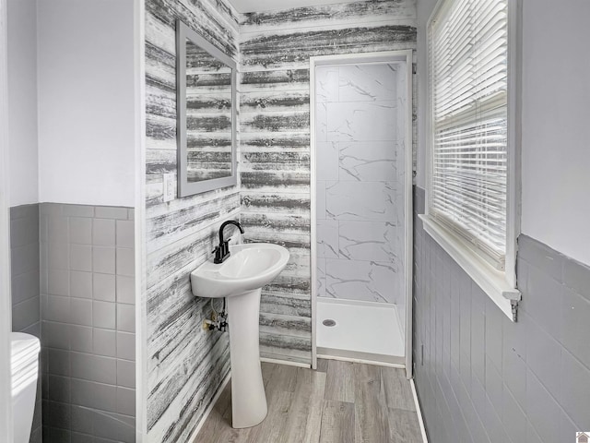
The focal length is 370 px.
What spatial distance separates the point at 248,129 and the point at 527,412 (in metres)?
2.34

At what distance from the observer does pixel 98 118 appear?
1532 millimetres

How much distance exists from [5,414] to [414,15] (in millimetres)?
2772

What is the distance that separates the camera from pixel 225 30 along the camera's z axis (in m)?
2.41

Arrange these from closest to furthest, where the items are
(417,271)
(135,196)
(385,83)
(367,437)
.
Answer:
(135,196) < (367,437) < (417,271) < (385,83)

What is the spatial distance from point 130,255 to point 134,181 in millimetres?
301

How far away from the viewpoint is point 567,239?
0.66m

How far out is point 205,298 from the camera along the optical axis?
220cm

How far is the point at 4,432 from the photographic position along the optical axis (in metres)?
0.42

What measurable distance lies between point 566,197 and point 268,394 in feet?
7.19

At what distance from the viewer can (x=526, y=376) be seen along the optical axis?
831 mm

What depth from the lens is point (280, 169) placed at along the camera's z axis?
270 cm

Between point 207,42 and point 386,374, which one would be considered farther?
point 386,374

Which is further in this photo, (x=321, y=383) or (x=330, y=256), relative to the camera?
(x=330, y=256)

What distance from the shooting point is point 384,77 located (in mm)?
3521

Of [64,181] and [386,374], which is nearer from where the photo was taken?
[64,181]

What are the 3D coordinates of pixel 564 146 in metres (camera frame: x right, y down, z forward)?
(0.49, -0.14, 0.67)

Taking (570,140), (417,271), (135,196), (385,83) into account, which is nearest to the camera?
(570,140)

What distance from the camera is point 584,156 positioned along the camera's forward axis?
62 centimetres

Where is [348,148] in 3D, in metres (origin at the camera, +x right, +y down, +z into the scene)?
(0.52, -0.72, 3.69)

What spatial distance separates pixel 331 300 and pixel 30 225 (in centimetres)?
285

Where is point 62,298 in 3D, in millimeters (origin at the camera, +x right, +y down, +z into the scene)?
(-997, 330, 1604)

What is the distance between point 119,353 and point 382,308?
2705mm
